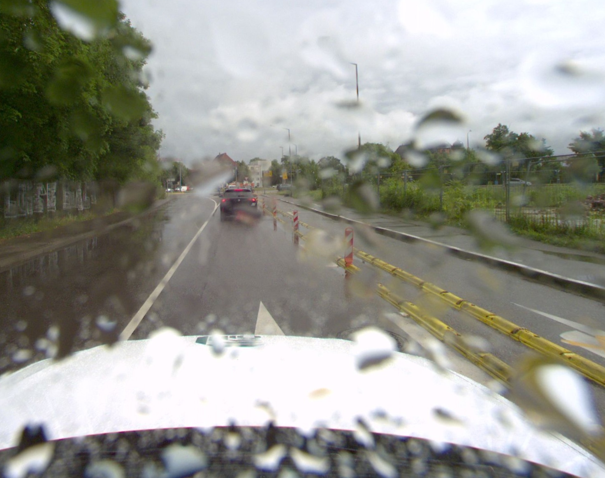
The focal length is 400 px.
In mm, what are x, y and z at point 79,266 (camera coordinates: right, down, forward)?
(-11179, 1467, 18491)

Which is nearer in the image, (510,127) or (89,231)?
(89,231)

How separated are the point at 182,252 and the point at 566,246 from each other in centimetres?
869

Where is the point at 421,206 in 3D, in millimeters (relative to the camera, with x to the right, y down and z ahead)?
(4603, -1422, 17583)

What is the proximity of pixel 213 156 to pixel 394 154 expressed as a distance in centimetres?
4096

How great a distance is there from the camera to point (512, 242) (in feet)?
36.2

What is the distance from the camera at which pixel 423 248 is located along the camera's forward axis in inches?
452

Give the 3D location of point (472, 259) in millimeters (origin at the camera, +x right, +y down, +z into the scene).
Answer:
(3439, 359, 9506)

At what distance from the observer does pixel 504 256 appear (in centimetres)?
903

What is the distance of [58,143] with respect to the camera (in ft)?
34.4

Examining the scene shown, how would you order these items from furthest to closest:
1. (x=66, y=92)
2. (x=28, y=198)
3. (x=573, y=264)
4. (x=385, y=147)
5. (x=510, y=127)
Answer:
(x=510, y=127) > (x=385, y=147) > (x=28, y=198) > (x=66, y=92) > (x=573, y=264)

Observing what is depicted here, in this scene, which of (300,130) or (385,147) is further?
(300,130)

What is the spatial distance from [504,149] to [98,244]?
65.3m

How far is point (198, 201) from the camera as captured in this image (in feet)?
58.1

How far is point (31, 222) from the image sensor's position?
13.5 metres

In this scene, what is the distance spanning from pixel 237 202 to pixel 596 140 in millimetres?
90145

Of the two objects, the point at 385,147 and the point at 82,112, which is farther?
the point at 385,147

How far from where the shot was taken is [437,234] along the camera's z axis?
13.0 metres

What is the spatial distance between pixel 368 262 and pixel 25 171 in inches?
609

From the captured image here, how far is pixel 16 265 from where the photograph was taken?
8212 mm

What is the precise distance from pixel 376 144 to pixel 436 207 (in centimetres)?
2554

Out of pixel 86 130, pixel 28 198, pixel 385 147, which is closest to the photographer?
pixel 86 130

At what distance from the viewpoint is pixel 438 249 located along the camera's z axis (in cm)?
1088
